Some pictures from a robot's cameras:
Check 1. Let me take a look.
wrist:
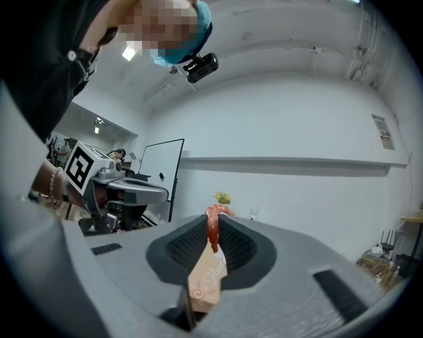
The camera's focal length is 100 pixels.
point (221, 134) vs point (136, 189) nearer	Point (136, 189).
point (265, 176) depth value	106.3 centimeters.
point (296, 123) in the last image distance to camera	88.2 centimeters.
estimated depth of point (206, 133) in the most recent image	143.3 centimeters.
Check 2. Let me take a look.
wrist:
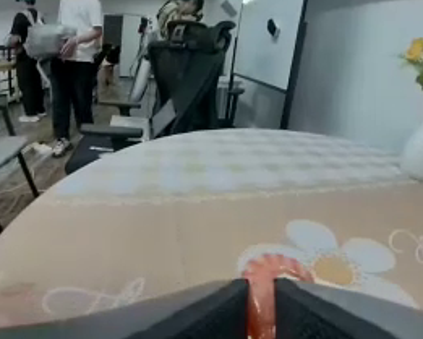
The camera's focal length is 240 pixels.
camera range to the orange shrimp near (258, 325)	9.9 centimeters.
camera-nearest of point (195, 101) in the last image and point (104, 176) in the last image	Point (104, 176) in the last image.
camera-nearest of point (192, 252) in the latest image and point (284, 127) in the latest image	Point (192, 252) in the latest image.
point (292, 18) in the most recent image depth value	97.3 centimeters.
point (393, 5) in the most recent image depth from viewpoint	71.6 centimeters.
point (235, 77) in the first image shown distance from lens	149.2 centimeters.
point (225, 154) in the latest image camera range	49.2 centimeters.
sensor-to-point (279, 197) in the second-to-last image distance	93.6 centimeters.
